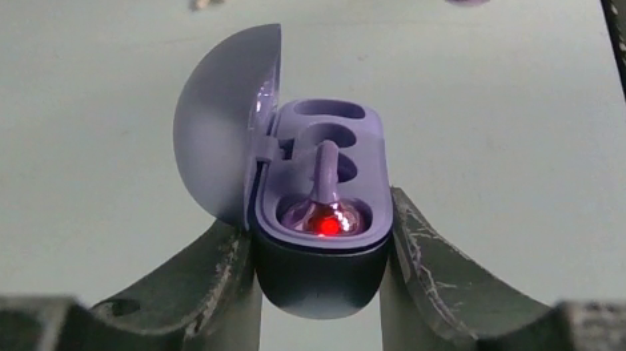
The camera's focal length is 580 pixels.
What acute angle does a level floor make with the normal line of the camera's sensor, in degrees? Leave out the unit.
71
